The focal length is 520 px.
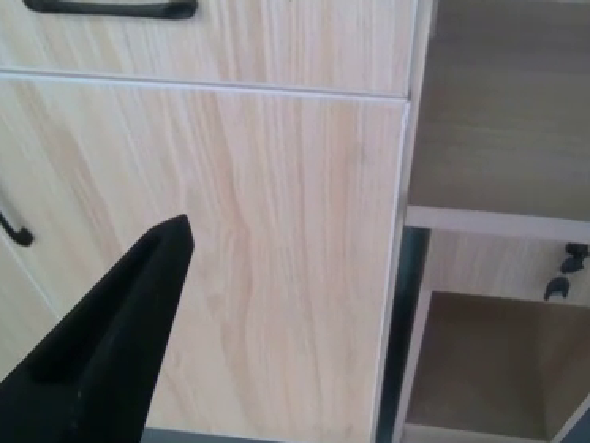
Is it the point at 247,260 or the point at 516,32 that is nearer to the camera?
the point at 247,260

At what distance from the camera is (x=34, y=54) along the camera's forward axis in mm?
476

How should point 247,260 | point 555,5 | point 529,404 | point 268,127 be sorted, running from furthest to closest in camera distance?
point 529,404, point 555,5, point 247,260, point 268,127

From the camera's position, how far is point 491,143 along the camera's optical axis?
0.545 metres

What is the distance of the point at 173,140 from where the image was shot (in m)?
0.508

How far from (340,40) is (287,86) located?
2.47 inches

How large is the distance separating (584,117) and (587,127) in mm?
19

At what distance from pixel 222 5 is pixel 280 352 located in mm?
494

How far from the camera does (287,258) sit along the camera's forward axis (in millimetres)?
594

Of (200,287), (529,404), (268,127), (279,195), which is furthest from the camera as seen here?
(529,404)

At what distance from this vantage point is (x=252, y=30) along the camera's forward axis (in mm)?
409

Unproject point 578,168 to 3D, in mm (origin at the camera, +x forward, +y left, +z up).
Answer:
(511, -289, 54)

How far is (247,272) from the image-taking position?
24.82 inches

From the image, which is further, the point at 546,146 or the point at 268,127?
the point at 546,146

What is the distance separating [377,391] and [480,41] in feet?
1.712

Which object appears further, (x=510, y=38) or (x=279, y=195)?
(x=510, y=38)

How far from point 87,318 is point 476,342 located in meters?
1.009

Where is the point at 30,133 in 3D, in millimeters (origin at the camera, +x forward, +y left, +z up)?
(547, 259, 85)

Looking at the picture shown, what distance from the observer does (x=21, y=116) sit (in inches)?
20.92

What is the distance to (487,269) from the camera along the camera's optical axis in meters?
0.545

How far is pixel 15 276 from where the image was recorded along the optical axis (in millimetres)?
758

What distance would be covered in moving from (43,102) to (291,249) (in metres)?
0.277

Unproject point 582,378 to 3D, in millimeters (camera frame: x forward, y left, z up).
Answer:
(742, -437, -239)
